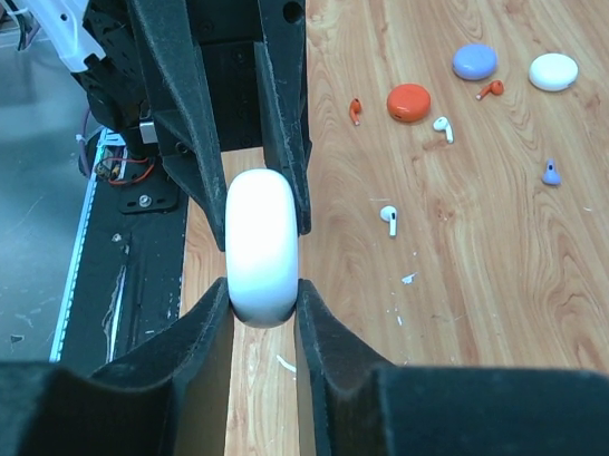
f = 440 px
From the viewpoint of this photo, pixel column 514, row 317 is 39.1 cm away.
The range from the camera to pixel column 223, row 64 is 18.5 cm.
Depth-wise, of pixel column 268, row 75 and pixel column 403, row 223, the nearer is pixel column 268, row 75.
Pixel column 403, row 223 and pixel column 144, row 149 are 30.0 cm apart.
The depth of pixel column 388, row 157 is 49.1 cm.
The vector from pixel column 463, row 161 to pixel column 223, row 64 has a length of 36.0 cm.
